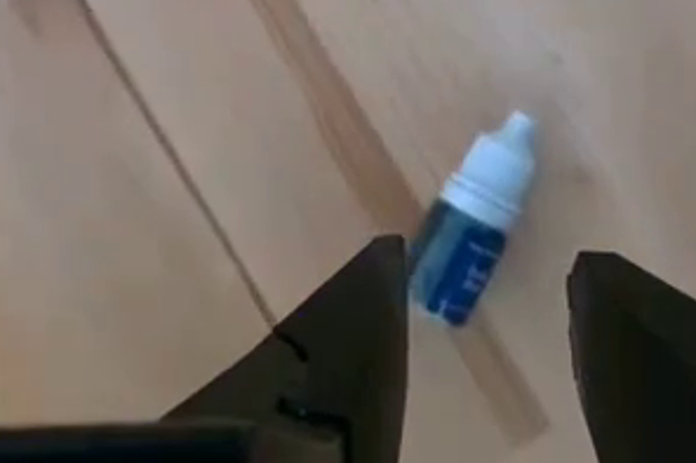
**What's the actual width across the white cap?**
1.5cm

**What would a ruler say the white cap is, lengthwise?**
2.5cm

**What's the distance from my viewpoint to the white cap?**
16.3cm

